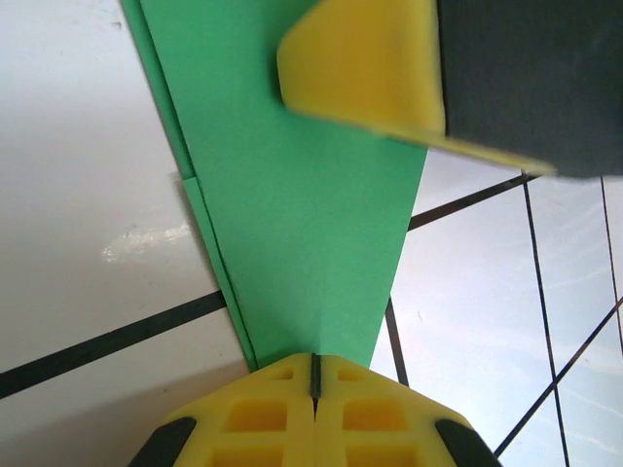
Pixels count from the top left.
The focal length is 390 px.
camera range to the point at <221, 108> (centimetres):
8
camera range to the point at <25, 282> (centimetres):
6
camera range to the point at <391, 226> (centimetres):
11
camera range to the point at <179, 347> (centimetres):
8
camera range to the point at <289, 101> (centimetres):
9
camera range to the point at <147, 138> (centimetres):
8
